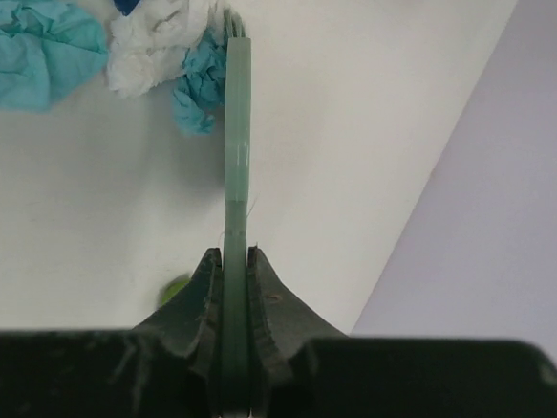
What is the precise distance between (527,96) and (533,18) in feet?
0.255

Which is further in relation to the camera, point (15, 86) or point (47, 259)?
point (47, 259)

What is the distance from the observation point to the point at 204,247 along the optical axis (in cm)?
29.1

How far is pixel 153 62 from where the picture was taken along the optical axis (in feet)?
0.654

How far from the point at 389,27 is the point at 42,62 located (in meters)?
0.252

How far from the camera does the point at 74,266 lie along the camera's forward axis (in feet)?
0.738

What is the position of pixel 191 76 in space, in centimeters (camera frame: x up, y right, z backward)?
(7.1, -4.7, -21.3)

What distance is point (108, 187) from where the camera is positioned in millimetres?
219

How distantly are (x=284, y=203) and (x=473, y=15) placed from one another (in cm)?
25.5

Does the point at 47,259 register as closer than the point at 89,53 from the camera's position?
No

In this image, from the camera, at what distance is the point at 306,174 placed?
1.089ft

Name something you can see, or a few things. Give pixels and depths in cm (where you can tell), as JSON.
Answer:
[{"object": "thin green hand brush", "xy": [237, 168]}, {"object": "white wad", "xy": [158, 30], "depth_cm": 19.2}, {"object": "small teal wad", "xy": [197, 86], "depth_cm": 21.6}, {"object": "green scrap", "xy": [175, 289]}]

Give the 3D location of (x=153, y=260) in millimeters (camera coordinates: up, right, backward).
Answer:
(-34, -84, -264)

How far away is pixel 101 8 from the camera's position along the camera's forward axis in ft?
0.581

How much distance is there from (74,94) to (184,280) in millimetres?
153

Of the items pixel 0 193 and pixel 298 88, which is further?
pixel 298 88

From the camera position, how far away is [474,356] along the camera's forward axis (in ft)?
0.111

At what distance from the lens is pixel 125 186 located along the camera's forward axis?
226mm
